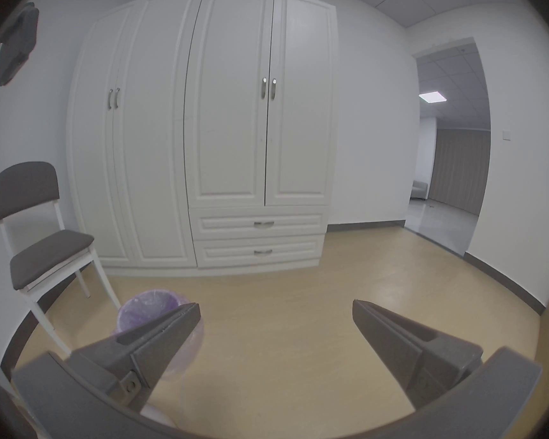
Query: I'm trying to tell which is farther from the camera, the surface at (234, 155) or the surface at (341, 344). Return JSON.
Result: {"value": "surface at (234, 155)"}
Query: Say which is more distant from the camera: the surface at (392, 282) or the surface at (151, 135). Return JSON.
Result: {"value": "surface at (392, 282)"}
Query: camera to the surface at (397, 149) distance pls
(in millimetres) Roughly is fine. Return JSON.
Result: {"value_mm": 1577}
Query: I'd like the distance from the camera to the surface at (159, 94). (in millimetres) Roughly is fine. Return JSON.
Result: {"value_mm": 568}
